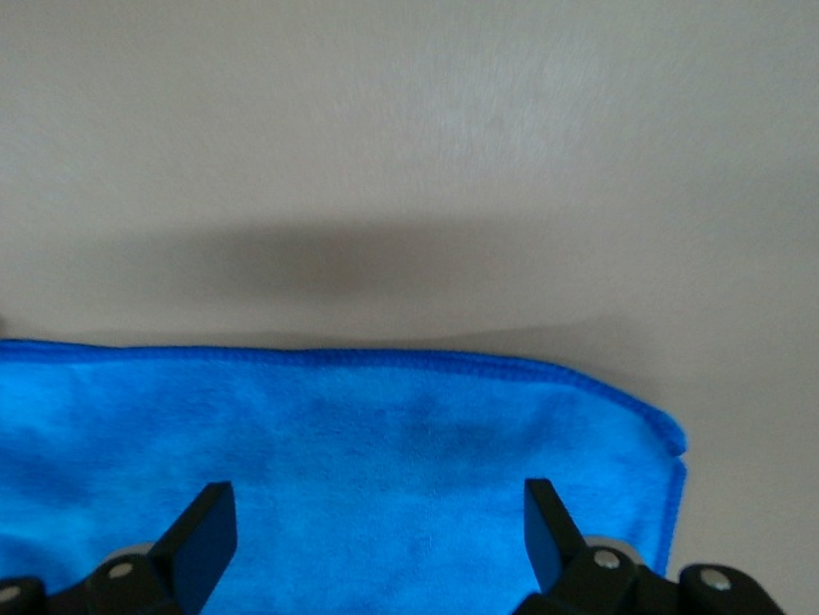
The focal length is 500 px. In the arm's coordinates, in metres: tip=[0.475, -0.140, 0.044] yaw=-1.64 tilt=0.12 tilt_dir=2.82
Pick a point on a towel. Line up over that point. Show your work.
Towel: pixel (376, 467)
Spot straight below the gripper: (389, 426)
Gap right in the picture ≈ -0.007 m
Gap up in the picture ≈ -0.021 m
Picture right, in the arm's axes = (cos(yaw), sin(yaw)) = (cos(-1.64), sin(-1.64)) = (-0.069, -0.998)
Picture up, in the arm's axes = (-sin(yaw), cos(yaw)) = (0.998, -0.069)
Move = gap right × picture right + gap up × picture up = -0.007 × (-0.069, -0.998) + (-0.021) × (0.998, -0.069) = (-0.020, 0.008) m
New position = tip + move = (0.475, -0.140) + (-0.020, 0.008) = (0.455, -0.132) m
Distance to move = √((-0.020)² + 0.008²) = 0.022 m
Lined up already (within 0.02 m)? 0.022 ≥ 0.02, so no
